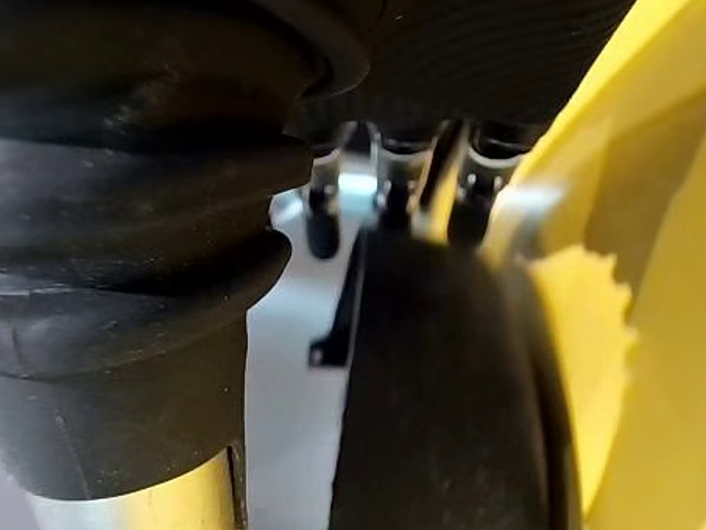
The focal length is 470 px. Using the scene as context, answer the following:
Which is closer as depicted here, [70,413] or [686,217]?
[70,413]

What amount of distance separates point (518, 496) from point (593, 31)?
11.0cm

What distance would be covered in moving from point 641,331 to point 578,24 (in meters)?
0.096

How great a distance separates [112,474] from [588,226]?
0.518 feet

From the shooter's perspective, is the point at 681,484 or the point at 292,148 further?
the point at 681,484

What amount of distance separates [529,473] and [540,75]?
3.99 inches

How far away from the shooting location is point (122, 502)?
2.48 inches

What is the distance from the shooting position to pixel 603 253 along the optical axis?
0.156m

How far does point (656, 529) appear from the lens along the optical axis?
0.125 m

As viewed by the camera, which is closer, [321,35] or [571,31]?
[321,35]

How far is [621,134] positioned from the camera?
0.524ft

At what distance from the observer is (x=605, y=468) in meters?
0.141

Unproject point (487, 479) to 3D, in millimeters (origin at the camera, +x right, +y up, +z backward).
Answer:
(36, -59, -126)

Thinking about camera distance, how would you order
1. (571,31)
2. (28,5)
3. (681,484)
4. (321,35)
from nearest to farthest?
(28,5)
(321,35)
(571,31)
(681,484)

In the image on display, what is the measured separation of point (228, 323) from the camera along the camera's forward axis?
0.194 feet

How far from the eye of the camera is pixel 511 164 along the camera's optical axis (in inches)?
5.51

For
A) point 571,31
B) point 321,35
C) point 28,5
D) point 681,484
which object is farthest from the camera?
point 681,484

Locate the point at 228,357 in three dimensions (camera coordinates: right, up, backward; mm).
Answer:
(-17, -13, -63)

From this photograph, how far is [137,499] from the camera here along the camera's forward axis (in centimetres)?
6.4

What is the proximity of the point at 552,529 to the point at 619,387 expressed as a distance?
0.047m

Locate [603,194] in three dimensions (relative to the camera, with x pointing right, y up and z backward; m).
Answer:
(0.082, 0.023, -0.161)

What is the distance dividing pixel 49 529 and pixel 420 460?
0.091m

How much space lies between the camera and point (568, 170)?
0.174m
